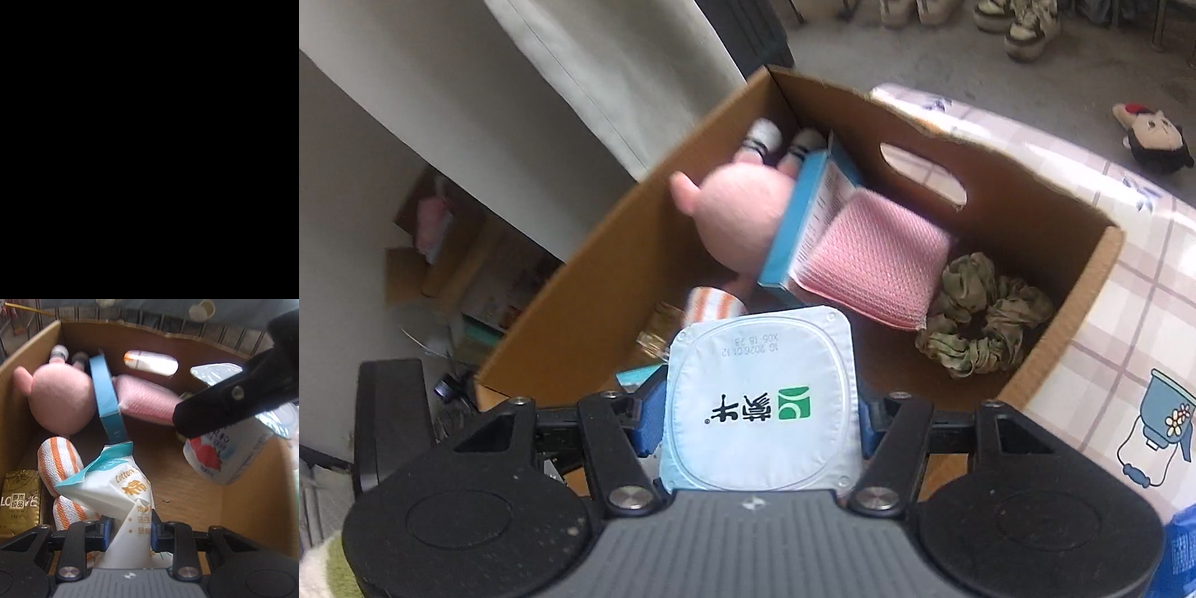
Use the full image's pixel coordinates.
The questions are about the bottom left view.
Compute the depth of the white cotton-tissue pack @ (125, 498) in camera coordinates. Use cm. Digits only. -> 11.6
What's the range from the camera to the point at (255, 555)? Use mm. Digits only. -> 62
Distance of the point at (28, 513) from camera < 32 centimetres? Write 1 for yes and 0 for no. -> 1
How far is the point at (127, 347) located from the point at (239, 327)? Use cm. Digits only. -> 136.1
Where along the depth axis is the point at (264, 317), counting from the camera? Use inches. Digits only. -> 39.6
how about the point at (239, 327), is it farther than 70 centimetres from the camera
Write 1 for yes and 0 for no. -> 1
